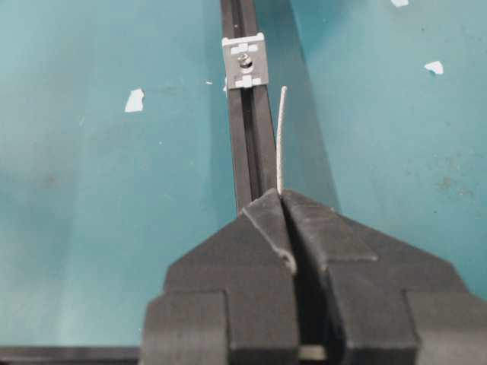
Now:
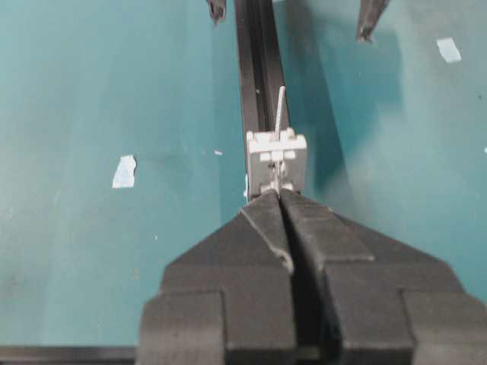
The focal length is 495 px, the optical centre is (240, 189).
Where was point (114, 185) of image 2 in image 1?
[126, 110]
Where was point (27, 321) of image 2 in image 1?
[62, 205]
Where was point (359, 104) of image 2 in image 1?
[323, 41]
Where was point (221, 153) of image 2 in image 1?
[211, 83]
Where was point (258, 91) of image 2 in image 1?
[236, 26]
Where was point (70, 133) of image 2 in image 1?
[90, 77]
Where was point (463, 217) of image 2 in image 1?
[404, 114]
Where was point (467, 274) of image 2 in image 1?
[405, 153]
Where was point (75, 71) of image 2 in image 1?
[92, 33]
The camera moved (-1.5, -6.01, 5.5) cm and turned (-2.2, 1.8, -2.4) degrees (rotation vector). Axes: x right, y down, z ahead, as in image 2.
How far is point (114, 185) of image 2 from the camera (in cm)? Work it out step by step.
Match in image 1: (126, 110)
Lens distortion: small
Corrected for the turn = (126, 110) rotated by (2.2, -1.8, 2.4) degrees = (112, 85)
Parallax in y = 85 − 185 = -100 px
Pixels from centre = 85 − 189 = -104 px
Depth = (focal length × move down − pixels from centre × move ahead) / parallax = (495 × (-6.01) − (-104) × 5.5) / (-100) = (-2974.95 − (-572)) / (-100) = -2402.95 / (-100) = 24.0 cm
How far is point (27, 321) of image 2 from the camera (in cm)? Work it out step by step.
Match in image 1: (62, 205)
Lens distortion: small
Corrected for the turn = (62, 205) rotated by (2.2, -1.8, 2.4) degrees = (44, 178)
Parallax in y = 178 − 321 = -143 px
Pixels from centre = 178 − 189 = -11 px
Depth = (focal length × move down − pixels from centre × move ahead) / parallax = (495 × (-6.01) − (-11) × 5.5) / (-143) = (-2974.95 − (-60.5)) / (-143) = -2914.45 / (-143) = 20.4 cm
